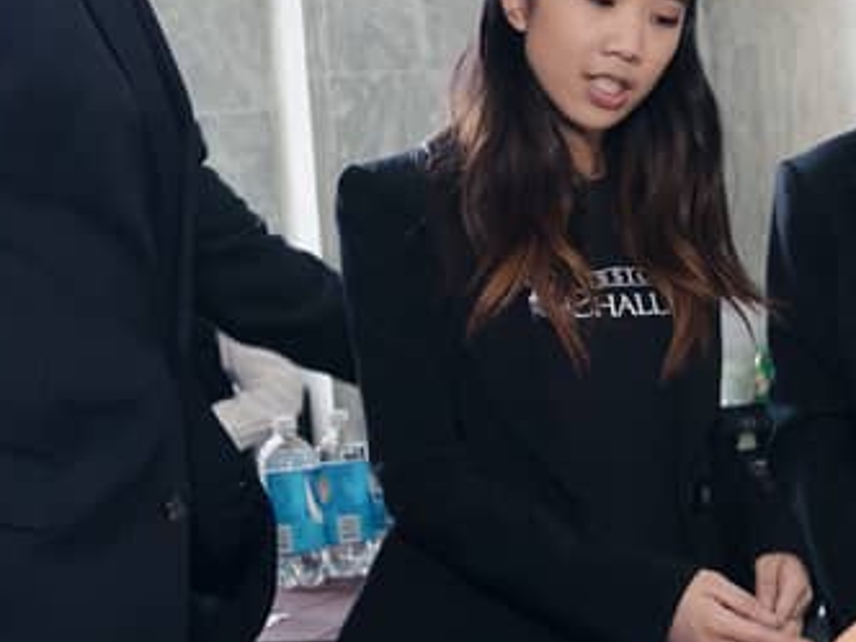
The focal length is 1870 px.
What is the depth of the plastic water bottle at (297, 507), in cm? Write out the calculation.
Edge pixels: (283, 428), (303, 587)
Physical span ≈ 23.5 cm
Span in the image = √((303 − 283)² + (587 − 428)²) = 160 px
Distance = focal length × physical span ÷ span in the image = 1870 × 23.5 ÷ 160 = 274.7 cm
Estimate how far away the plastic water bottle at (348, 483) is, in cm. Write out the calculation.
Edge pixels: (341, 409), (362, 575)
Physical span ≈ 24.8 cm
Span in the image = √((362 − 341)² + (575 − 409)²) = 167 px
Distance = focal length × physical span ÷ span in the image = 1870 × 24.8 ÷ 167 = 277.7 cm
